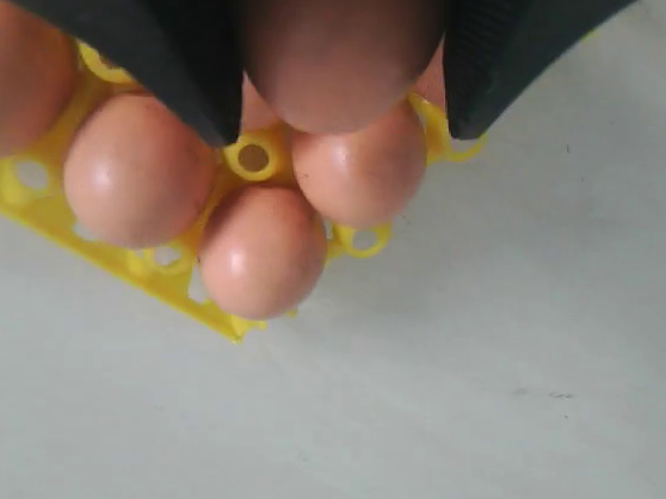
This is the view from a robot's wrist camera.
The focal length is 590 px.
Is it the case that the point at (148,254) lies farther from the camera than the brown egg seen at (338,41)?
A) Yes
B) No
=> A
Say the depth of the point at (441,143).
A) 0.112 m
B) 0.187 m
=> B
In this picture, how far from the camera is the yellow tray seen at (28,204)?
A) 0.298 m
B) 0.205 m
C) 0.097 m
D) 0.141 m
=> B
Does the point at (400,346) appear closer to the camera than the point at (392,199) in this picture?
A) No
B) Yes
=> A
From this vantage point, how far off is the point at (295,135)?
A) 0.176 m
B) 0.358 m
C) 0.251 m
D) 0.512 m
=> A
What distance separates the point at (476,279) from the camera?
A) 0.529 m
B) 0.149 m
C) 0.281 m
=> C
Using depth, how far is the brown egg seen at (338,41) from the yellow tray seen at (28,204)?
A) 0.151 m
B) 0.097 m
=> A
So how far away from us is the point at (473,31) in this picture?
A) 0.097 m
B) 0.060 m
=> A
